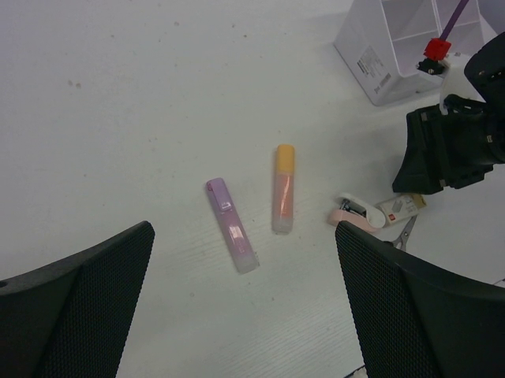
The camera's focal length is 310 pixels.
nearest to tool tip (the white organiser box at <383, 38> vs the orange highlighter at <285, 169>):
orange highlighter
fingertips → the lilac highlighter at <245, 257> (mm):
213
